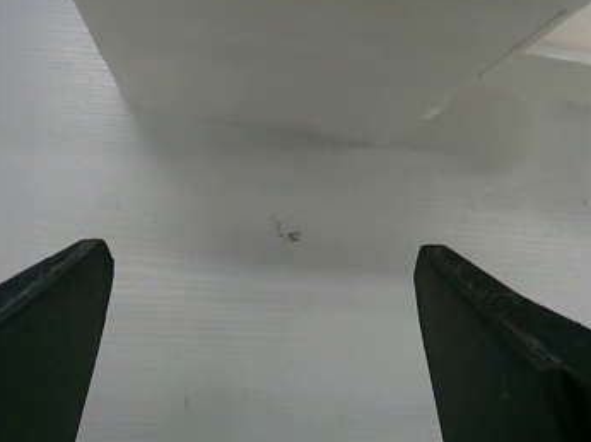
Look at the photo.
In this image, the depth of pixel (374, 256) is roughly 42 cm.
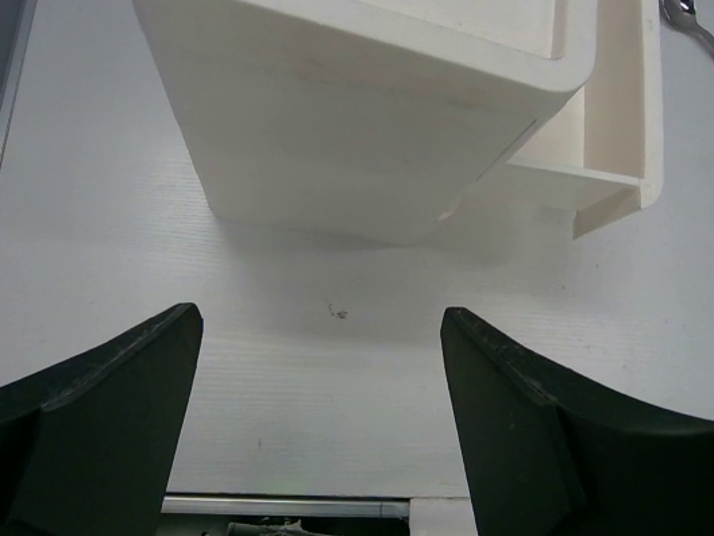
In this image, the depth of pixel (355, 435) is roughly 41 cm.
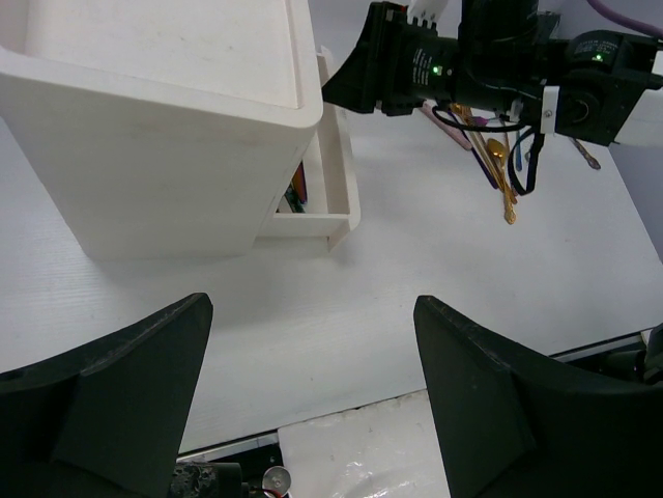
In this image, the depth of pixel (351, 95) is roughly 42 cm.
